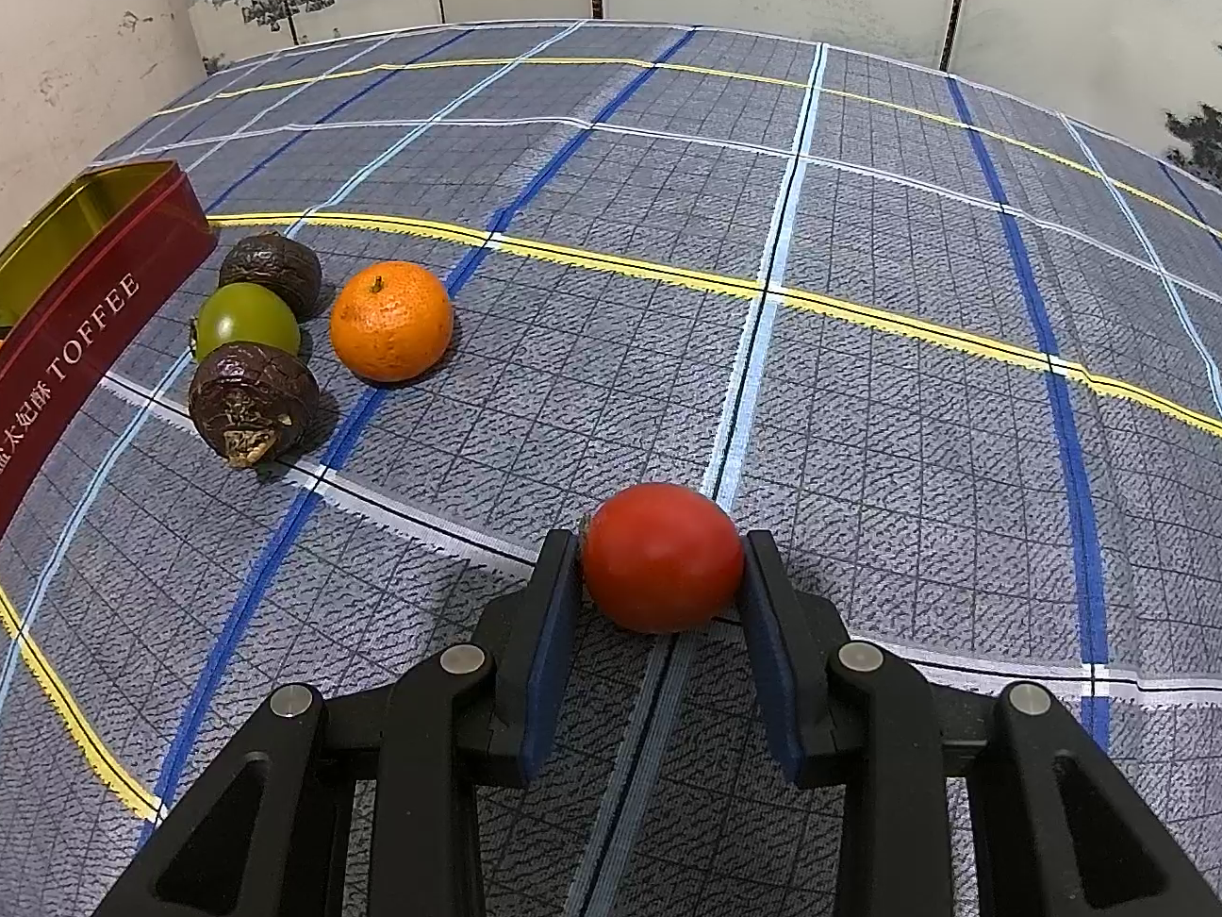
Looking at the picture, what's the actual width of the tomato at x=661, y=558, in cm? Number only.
3.1
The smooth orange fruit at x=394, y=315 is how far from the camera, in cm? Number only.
14.7
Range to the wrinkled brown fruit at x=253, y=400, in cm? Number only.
12.2
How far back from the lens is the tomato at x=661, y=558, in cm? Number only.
10.2
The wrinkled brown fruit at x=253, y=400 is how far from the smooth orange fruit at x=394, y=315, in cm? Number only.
4.6
